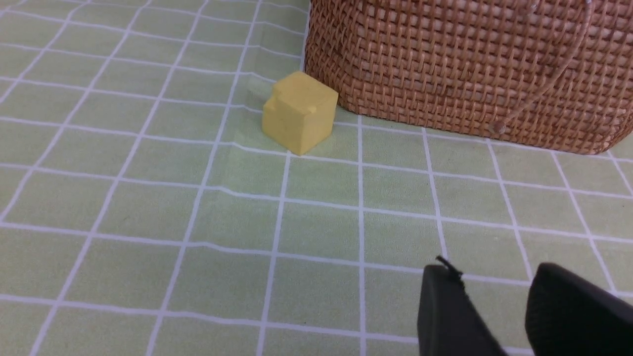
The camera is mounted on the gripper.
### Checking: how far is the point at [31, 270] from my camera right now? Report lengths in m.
0.218 metres

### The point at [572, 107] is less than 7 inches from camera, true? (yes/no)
No

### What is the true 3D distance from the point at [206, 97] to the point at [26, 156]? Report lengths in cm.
11.8 centimetres

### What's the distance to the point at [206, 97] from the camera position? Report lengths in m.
0.324 metres

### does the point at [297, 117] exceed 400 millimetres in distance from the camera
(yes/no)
No

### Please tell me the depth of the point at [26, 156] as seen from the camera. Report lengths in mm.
266 millimetres

